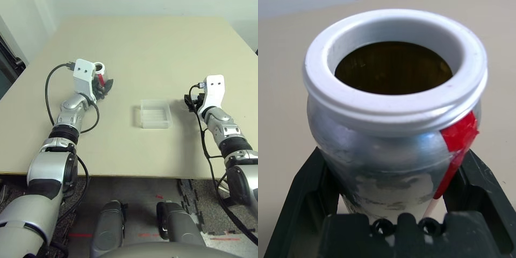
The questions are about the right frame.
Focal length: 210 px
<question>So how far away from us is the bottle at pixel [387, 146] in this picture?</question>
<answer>5.9 centimetres</answer>
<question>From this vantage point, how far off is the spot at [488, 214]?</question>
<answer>7.3 centimetres</answer>
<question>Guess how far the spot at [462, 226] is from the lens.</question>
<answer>6.2 centimetres</answer>
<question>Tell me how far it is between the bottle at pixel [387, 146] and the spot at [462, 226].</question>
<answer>3.2 centimetres</answer>
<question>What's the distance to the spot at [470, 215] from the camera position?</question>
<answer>6.6 centimetres</answer>
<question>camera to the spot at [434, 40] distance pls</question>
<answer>7.4 centimetres</answer>
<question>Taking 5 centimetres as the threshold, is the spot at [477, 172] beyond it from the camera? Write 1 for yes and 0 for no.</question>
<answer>1</answer>
